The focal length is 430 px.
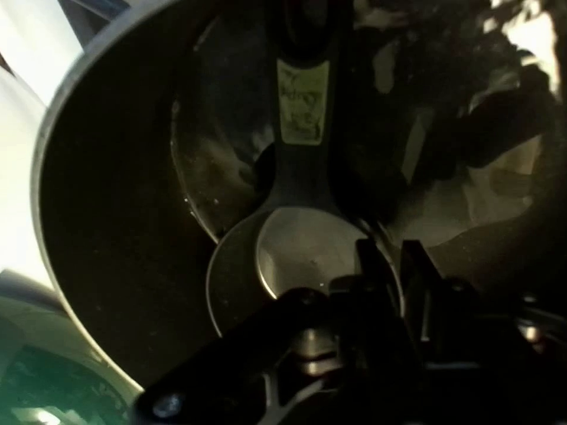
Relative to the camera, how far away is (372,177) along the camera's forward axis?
0.189 meters

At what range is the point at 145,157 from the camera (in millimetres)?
163

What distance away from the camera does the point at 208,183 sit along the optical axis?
0.636 feet

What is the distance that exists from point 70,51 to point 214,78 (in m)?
0.091

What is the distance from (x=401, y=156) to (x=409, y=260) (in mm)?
51

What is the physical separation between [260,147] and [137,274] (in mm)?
71

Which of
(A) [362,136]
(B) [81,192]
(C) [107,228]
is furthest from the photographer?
(A) [362,136]

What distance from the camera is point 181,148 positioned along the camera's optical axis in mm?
183

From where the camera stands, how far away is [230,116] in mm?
180

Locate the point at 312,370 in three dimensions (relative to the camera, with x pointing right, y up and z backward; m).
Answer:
(0.008, -0.045, -0.122)

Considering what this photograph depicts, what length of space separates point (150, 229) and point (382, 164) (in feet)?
0.326

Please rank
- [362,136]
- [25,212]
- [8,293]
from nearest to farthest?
1. [362,136]
2. [25,212]
3. [8,293]

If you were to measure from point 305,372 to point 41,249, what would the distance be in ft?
0.255

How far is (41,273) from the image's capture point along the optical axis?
1.048 feet

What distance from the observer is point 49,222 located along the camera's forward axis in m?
0.115

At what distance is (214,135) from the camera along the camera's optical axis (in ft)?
0.603

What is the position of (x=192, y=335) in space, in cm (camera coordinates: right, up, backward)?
(-3.8, -5.2, -18.5)

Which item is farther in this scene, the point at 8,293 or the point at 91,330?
the point at 8,293

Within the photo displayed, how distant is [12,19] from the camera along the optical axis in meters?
0.212

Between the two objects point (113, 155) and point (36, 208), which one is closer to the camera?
point (36, 208)

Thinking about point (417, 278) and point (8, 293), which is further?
point (8, 293)

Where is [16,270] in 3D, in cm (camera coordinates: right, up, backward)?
(-18.7, -4.1, -31.9)

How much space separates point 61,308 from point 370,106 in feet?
0.916
